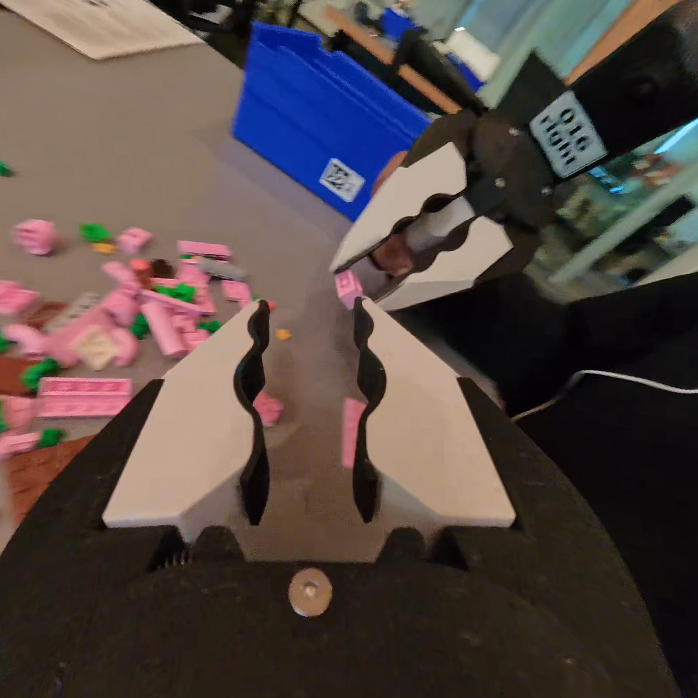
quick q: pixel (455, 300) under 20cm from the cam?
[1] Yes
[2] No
2
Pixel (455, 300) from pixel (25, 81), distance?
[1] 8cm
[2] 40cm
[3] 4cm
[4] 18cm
2
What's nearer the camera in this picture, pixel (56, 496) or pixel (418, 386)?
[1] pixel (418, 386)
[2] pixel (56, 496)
2
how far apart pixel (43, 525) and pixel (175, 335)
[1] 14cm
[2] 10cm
1
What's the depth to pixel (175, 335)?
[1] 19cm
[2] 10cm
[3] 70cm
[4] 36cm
1
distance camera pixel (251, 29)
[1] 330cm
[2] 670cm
1
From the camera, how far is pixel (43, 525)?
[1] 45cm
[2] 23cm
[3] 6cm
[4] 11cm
3
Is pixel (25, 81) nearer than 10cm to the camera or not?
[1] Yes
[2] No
2
